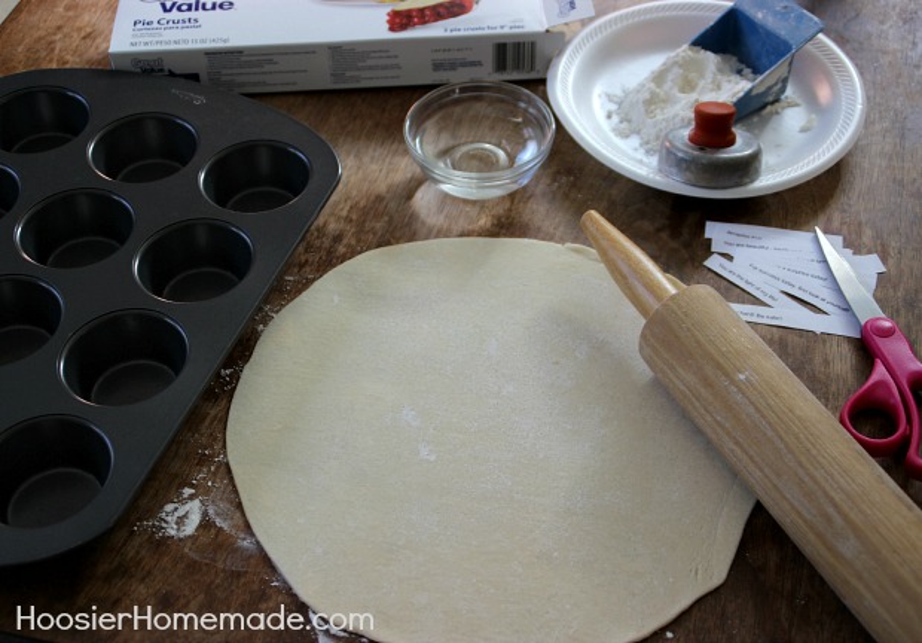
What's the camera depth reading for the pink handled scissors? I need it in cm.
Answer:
85.8
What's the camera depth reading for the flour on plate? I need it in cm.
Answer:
103.6
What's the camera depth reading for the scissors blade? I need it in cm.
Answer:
92.1
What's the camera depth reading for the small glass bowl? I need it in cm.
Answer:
103.7
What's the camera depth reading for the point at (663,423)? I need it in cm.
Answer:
85.5
